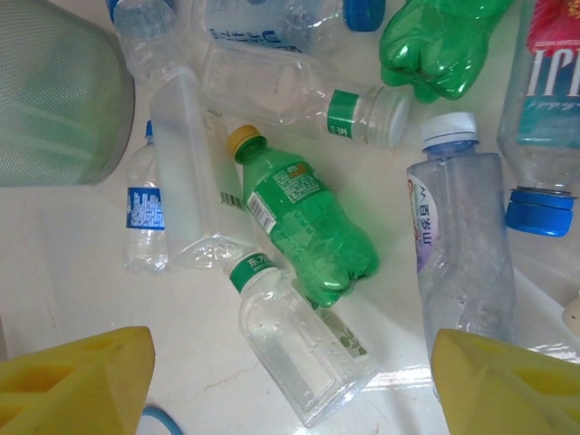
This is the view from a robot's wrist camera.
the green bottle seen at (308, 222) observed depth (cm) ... 24.9
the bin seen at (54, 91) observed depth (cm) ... 35.4
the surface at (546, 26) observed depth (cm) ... 17.7
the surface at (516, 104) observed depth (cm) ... 18.8
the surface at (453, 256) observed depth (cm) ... 20.8
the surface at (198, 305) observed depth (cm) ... 38.9
